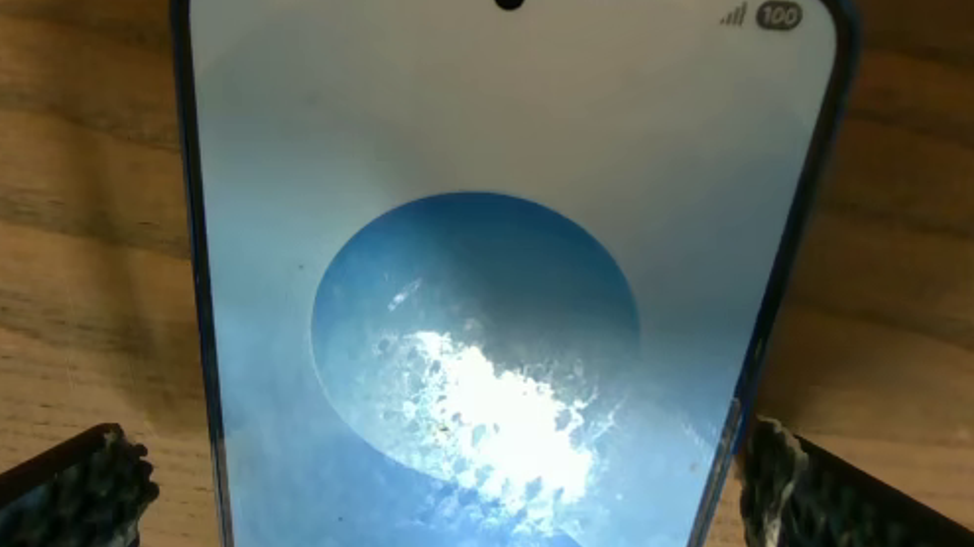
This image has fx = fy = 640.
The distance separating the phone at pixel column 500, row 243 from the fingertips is 3.8 centimetres.
